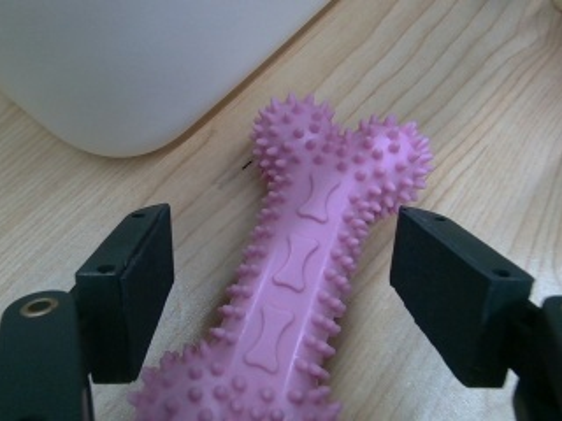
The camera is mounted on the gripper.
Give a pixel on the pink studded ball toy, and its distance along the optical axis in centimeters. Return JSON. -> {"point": null, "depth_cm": null}
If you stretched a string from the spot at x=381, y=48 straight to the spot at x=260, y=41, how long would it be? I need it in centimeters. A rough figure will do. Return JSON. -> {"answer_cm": 6}
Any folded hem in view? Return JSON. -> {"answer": false}
